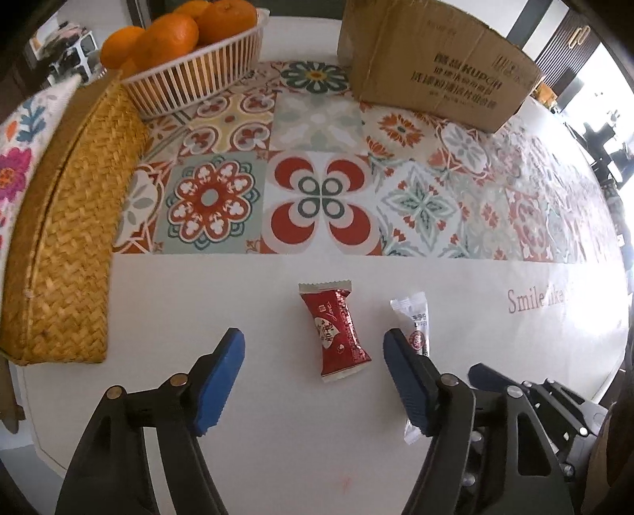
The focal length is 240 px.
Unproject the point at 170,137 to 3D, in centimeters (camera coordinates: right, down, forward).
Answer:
(-15.3, -14.0, 19.8)

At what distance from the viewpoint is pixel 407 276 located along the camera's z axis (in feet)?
0.592

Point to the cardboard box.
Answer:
(428,63)

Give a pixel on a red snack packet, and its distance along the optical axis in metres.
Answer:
[335, 329], 0.148 metres

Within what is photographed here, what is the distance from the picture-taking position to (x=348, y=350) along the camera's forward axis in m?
0.147

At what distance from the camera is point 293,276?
17.2 centimetres

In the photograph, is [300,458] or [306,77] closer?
[300,458]

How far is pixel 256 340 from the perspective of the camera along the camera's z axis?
0.158 metres

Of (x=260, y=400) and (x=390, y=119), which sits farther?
(x=390, y=119)

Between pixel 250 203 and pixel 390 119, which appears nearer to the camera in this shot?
pixel 250 203

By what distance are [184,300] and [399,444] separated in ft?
0.651

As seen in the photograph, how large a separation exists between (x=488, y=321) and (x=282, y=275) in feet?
0.614

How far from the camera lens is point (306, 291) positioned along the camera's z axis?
0.159 meters

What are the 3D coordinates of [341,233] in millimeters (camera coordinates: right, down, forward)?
(21, -27, 184)

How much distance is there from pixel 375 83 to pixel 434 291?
0.220 meters

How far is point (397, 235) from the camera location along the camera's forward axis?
18.9cm

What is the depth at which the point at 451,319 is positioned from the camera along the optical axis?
17.5 centimetres

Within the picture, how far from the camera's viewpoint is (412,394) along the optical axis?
76mm

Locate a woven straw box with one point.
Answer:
(67, 221)

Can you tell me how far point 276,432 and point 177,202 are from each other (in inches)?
7.80
